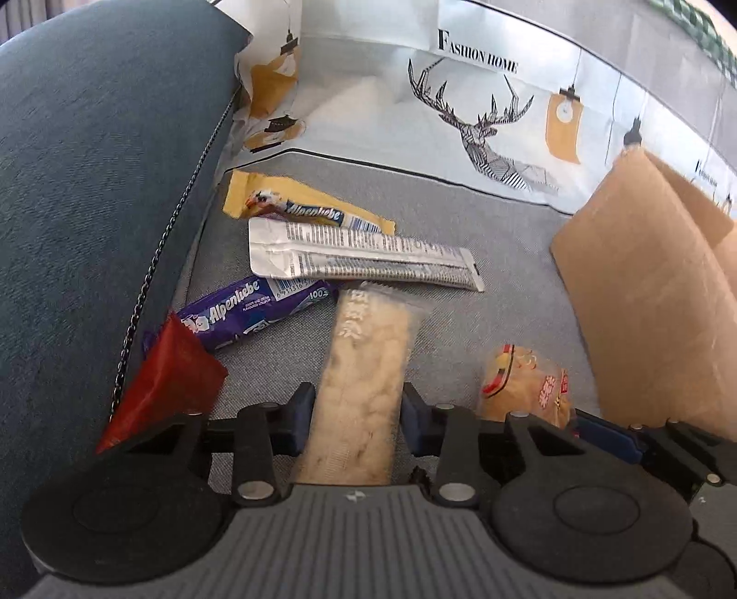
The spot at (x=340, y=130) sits 296 mm from the camera.
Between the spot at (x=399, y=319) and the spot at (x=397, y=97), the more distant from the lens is the spot at (x=397, y=97).
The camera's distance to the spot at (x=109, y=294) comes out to 114 mm.
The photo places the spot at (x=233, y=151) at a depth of 286 mm.
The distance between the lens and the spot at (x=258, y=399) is 169 mm.
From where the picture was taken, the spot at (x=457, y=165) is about 317 mm away.
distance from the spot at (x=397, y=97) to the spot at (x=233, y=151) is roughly 207 mm
